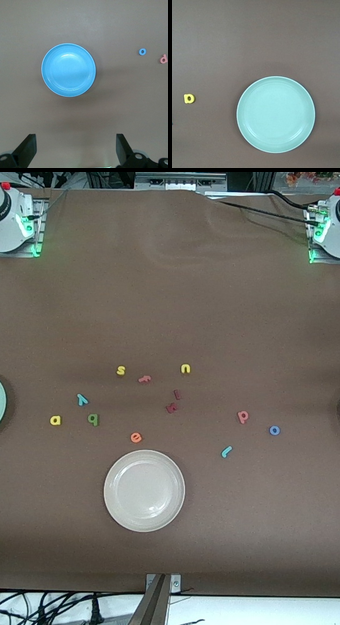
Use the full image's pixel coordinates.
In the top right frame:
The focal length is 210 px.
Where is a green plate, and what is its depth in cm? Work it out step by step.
Position in the image: (275, 114)
Endpoints: (236, 114), (315, 114)
Span in the image = 315 - 236 = 79 px
Actual span: about 20.0 cm
Depth = focal length * actual span / span in the image = 210 * 20.0 / 79 = 53.2 cm
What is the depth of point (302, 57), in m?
0.528
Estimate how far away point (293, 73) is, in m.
0.535
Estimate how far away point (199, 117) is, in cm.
56.0
